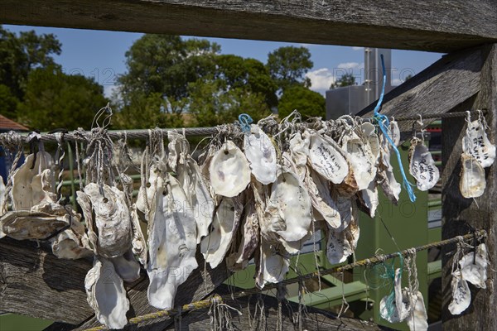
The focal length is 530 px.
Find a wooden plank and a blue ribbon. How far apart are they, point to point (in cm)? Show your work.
Wooden plank: pixel (434, 88), depth ~ 94.2 cm
Blue ribbon: pixel (384, 131), depth ~ 84.2 cm
Offset across the image ~ 14.0 cm
Depth offset = 94.2 - 84.2 = 10.0 cm
Distance = sqrt(offset across the image**2 + depth offset**2) = sqrt(14.0**2 + 10.0**2) = 17.2 cm
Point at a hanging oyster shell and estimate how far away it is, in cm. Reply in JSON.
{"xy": [170, 244], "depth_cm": 71.5}
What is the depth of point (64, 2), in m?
0.653
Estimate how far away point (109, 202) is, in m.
0.677
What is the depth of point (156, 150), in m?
0.707
